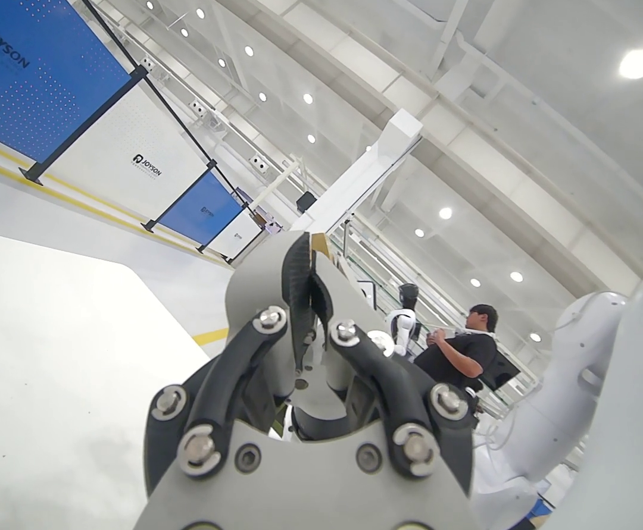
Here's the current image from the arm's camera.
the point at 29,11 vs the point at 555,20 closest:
the point at 29,11
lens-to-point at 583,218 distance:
5.31 m
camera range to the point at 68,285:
0.44 m
